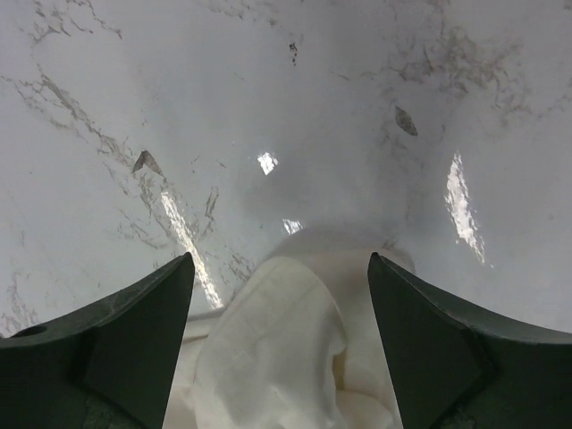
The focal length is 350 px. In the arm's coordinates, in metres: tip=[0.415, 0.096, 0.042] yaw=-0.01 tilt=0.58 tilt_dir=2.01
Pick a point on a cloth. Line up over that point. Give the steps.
Cloth: pixel (292, 326)
Going straight down, the gripper lands at: (297, 235)
Offset right in the picture: about 0.004 m
Offset up in the picture: about -0.035 m
Picture right, in the arm's axes = (cos(yaw), sin(yaw)) = (cos(-0.01), sin(-0.01)) = (1.000, -0.010)
Picture up, in the arm's axes = (-sin(yaw), cos(yaw)) = (0.010, 1.000)
Move = offset right * picture right + offset up * picture up = 0.004 * (1.000, -0.010) + (-0.035) * (0.010, 1.000) = (0.004, -0.035) m
New position = tip + move = (0.415, 0.096) + (0.004, -0.035) = (0.419, 0.061) m
Length of the move = sqrt(0.004^2 + (-0.035)^2) = 0.035 m
Lined up before the move (within 0.02 m)? 0.035 >= 0.02, so no
